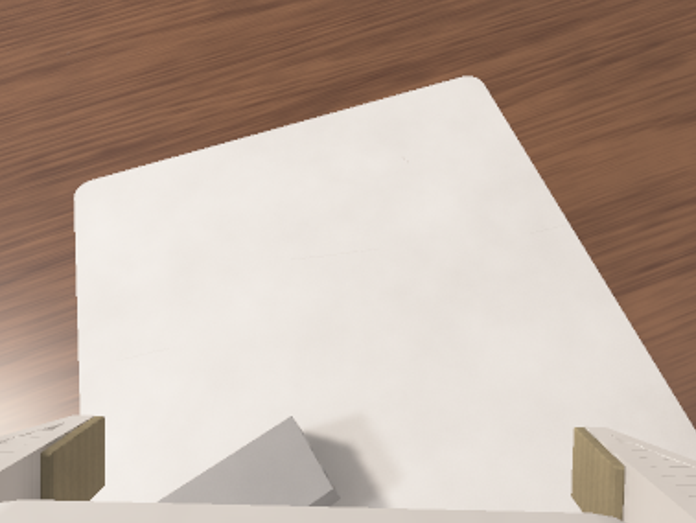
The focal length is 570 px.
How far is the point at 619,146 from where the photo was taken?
350mm

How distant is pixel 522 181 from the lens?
1.130 ft

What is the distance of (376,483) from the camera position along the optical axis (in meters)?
0.265

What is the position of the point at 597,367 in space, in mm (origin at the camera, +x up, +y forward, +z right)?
(-53, 280, 125)

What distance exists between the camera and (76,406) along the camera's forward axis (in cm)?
30.4

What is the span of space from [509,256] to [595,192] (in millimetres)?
71

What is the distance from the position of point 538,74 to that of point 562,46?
3.4 cm

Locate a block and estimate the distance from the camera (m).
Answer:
(264,474), 0.248 m

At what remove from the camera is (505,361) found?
0.288m

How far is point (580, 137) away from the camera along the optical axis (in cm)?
35.8

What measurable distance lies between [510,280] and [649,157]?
12.6 centimetres

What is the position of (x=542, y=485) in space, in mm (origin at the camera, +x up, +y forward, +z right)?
(-102, 256, 89)

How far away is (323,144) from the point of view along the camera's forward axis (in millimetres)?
378

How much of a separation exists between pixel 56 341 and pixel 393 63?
0.937 ft

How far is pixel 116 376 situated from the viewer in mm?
309
